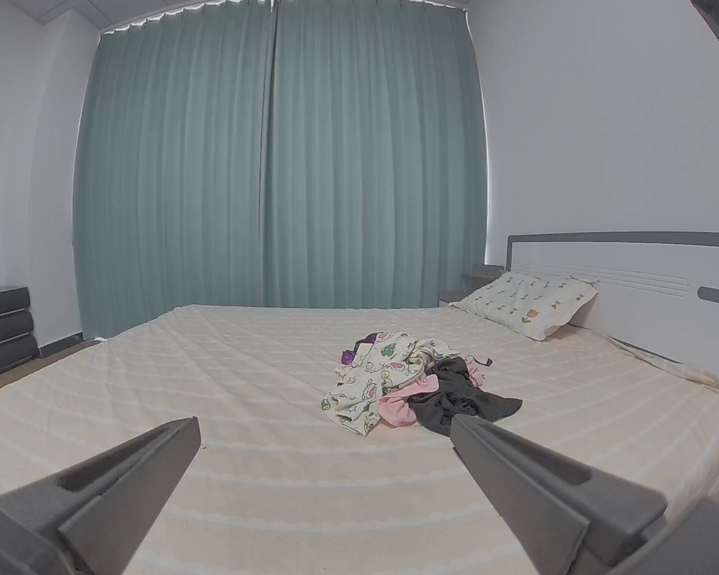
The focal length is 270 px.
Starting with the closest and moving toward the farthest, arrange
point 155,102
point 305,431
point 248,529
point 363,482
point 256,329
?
point 248,529
point 363,482
point 305,431
point 256,329
point 155,102

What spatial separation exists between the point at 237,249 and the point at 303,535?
5.746ft

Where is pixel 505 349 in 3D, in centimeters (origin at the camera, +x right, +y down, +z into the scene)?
(52.3, 21.7, 91.7)

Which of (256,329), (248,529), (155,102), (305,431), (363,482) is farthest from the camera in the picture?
(155,102)

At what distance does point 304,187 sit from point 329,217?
0.880 ft

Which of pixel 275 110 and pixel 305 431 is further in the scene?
pixel 275 110

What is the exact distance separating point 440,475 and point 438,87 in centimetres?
234.9

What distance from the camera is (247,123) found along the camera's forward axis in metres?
1.624

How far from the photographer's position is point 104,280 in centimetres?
160.6

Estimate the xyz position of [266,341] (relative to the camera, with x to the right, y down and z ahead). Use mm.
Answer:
(-332, 193, 930)

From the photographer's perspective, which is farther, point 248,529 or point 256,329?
point 256,329

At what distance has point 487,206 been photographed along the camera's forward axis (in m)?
1.942

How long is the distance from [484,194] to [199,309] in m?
2.081

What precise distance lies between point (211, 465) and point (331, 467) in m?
0.188

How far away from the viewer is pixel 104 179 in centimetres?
149.7

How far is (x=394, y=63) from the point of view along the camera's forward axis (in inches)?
67.67

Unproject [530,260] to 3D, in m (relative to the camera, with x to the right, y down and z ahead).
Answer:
(0.991, -0.154, 1.458)

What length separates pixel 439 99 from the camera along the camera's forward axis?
5.927 ft

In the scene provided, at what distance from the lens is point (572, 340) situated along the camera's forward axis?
1002 millimetres

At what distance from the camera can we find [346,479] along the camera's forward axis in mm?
357

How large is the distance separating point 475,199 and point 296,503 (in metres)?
2.124

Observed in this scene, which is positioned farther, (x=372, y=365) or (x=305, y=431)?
(x=372, y=365)

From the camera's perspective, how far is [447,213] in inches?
76.85
